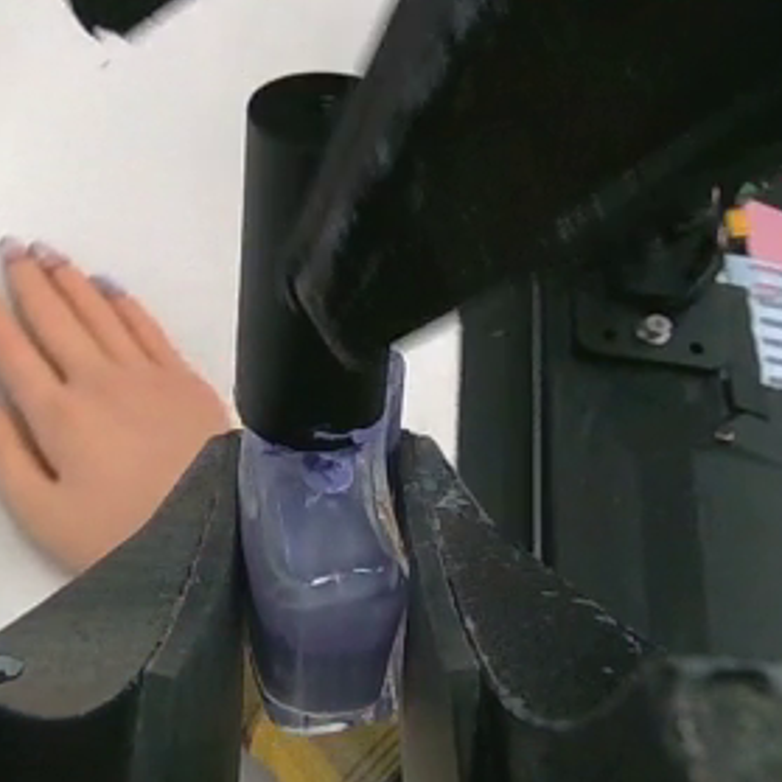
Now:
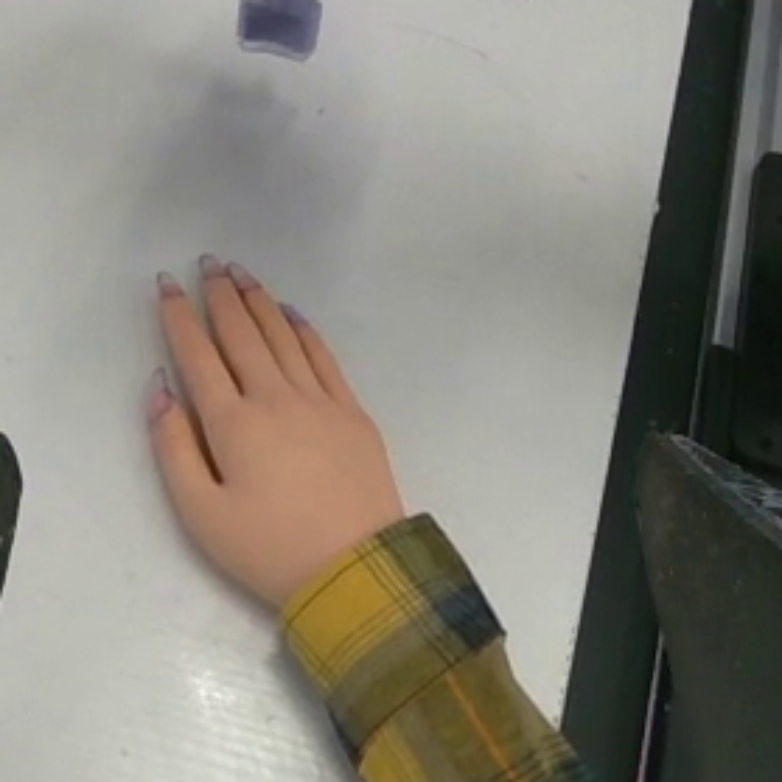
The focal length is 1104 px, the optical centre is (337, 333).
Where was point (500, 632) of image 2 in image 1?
hidden
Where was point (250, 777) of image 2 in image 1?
hidden
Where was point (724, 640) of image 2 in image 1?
on the gripper
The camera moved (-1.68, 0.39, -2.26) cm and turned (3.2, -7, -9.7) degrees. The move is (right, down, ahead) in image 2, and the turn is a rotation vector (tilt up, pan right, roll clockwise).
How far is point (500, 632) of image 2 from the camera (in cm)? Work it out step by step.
In image 1: hidden, so can't triangulate
Estimated depth ≈ 38.4 cm
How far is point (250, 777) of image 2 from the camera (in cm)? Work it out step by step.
In image 1: hidden, so can't triangulate
Estimated depth ≈ 38.6 cm
